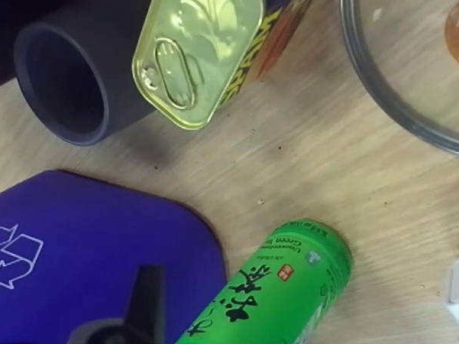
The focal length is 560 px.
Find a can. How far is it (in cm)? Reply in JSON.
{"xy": [251, 329], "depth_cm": 31.9}
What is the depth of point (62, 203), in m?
0.471
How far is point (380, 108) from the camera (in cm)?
31.5
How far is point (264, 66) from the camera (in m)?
0.322
